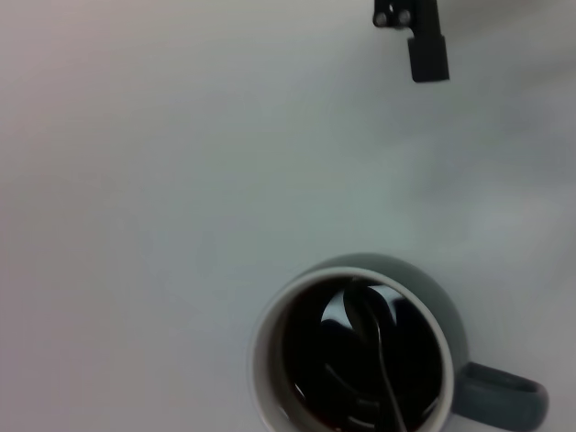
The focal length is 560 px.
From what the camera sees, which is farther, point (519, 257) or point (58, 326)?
point (58, 326)

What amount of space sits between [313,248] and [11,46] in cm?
25.2

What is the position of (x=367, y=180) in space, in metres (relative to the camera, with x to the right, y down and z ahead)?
(0.043, -0.020, 0.306)

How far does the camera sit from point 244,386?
0.314 meters

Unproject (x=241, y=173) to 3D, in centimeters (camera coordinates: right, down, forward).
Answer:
(-2.7, -2.5, 32.7)

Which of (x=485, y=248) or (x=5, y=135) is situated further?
(x=5, y=135)

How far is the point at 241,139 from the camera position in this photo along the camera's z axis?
1.078ft

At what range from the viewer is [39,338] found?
0.353 meters

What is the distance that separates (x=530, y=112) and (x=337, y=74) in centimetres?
10.3

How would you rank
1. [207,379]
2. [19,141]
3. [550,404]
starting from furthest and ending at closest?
[19,141] > [207,379] > [550,404]

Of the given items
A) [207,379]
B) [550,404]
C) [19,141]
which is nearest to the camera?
[550,404]

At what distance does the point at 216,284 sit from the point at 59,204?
0.120 meters

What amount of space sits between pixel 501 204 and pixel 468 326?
6.4cm

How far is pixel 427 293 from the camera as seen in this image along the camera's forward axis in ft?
0.949

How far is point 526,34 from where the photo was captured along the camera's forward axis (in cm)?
29.1

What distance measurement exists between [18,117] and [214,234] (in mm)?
162

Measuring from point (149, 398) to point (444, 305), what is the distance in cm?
17.8

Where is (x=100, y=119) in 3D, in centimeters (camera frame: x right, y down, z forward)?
(-11.9, -6.1, 35.7)

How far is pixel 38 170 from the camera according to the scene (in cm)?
36.5

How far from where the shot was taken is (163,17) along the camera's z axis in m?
0.351

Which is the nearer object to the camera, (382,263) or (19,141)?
(382,263)

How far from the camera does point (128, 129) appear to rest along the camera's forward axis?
350mm

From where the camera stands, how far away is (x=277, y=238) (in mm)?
317
